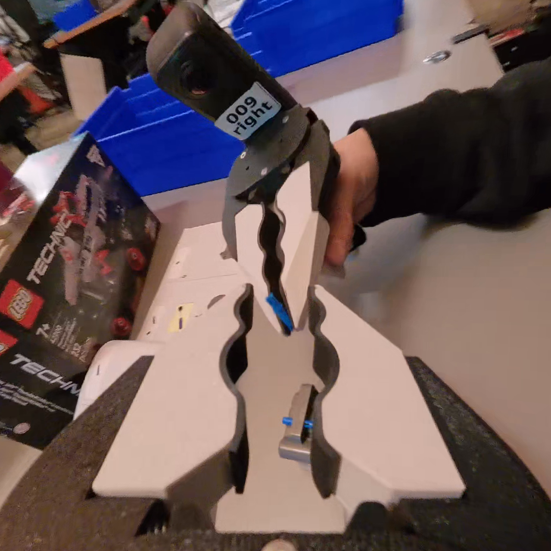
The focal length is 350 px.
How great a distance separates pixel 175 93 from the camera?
228mm

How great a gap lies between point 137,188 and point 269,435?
47.9 cm

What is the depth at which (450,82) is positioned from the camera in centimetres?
49.2

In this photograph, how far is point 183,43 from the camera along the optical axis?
8.07 inches

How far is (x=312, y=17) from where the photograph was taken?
0.664m

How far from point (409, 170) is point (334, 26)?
50.5cm

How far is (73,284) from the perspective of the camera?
336 mm

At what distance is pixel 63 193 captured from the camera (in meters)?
0.363

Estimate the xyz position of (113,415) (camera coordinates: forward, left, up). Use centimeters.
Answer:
(7.4, 3.6, -3.2)

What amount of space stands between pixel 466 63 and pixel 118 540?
0.620 metres

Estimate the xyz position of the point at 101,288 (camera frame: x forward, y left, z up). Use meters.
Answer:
(0.368, 0.182, -0.020)

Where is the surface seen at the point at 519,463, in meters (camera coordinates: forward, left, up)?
(0.063, -0.048, -0.038)

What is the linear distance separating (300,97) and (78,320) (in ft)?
1.676

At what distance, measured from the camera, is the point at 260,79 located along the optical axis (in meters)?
0.240

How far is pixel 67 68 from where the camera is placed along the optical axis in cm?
305.0

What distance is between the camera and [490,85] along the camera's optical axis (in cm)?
45.3
